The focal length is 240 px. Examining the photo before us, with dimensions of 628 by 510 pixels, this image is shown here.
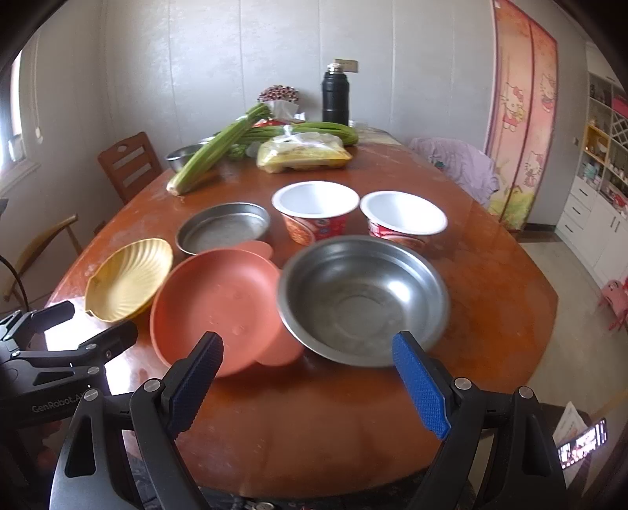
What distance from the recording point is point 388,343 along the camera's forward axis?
197mm

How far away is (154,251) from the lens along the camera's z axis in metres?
0.287

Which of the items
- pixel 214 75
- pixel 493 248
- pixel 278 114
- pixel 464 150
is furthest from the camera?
pixel 464 150

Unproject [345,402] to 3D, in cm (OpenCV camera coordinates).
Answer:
(2.7, 10.1, 16.2)

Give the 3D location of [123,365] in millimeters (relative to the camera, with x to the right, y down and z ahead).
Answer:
(-186, 97, 175)

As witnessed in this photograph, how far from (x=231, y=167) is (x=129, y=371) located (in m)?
0.547

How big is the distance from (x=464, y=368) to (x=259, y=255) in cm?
23.1

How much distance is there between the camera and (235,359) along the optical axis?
18.1 cm

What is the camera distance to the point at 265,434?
143mm

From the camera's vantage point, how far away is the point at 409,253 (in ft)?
0.736

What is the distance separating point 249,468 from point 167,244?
0.881 feet

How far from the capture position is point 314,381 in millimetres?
176

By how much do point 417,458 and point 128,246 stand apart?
417 millimetres

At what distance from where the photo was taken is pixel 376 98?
40.37 inches

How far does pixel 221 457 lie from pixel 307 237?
248 mm

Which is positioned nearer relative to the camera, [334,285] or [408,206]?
[334,285]

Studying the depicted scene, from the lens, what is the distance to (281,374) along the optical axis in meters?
0.181

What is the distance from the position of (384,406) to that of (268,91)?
1.196m

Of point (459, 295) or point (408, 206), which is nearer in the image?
point (459, 295)

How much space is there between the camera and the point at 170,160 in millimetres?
524

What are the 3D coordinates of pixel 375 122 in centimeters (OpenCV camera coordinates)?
(35.8, -80.2, 111.9)

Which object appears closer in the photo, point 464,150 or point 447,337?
point 447,337

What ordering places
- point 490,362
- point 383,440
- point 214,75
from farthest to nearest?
point 214,75 > point 490,362 > point 383,440
